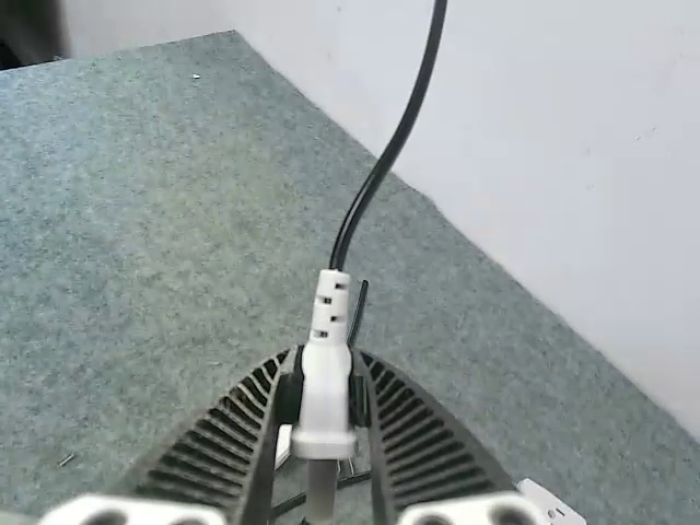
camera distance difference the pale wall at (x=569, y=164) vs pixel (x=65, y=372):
0.084 metres
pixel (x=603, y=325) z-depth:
0.463 metres
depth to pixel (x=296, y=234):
0.477 metres
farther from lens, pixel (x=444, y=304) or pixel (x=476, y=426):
pixel (x=444, y=304)
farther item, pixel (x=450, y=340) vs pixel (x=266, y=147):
pixel (x=266, y=147)
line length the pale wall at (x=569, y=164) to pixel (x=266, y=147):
0.311 metres
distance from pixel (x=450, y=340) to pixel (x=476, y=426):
0.077 metres
